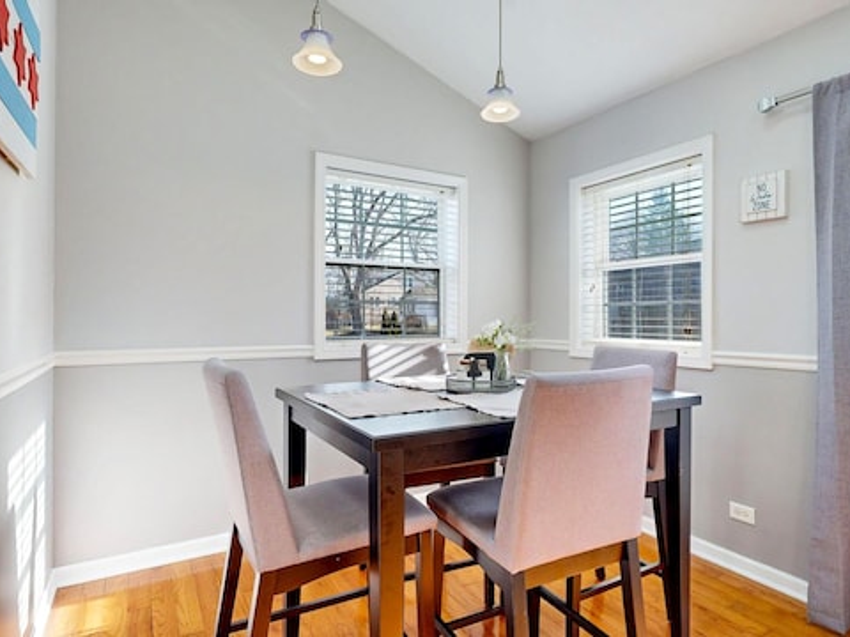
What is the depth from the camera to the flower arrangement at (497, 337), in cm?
210.7
